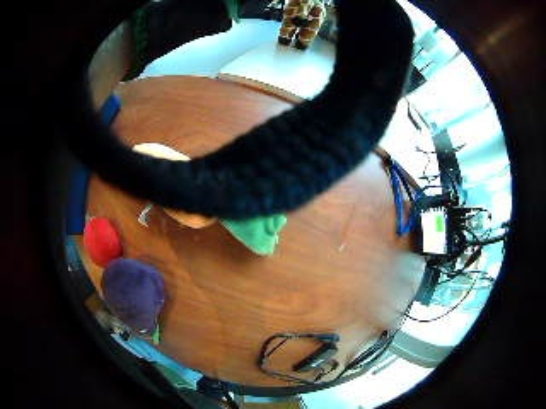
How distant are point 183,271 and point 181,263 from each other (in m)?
0.013

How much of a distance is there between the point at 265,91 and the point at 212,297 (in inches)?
13.73

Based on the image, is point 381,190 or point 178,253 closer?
point 178,253

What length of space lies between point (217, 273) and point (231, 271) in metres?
0.019

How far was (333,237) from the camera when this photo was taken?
18.0 cm

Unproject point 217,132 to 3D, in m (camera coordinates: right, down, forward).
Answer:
(-0.090, -0.098, 0.171)

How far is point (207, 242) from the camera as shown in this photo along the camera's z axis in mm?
151

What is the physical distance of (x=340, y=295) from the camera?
0.171 metres

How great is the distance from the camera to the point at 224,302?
0.141 metres

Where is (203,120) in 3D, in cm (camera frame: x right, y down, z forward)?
(-11.8, -12.5, 17.0)

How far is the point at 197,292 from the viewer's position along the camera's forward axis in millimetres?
136

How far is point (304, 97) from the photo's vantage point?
0.199 meters

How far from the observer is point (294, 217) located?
0.175m

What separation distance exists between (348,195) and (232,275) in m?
0.211

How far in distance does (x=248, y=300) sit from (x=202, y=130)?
26.4 cm

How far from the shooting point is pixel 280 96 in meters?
0.194

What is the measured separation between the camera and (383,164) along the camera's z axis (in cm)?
21.4

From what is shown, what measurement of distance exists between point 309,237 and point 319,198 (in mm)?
59

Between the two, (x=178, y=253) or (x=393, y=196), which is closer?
(x=178, y=253)

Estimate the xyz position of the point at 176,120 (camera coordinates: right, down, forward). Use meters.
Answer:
(-0.174, -0.134, 0.163)
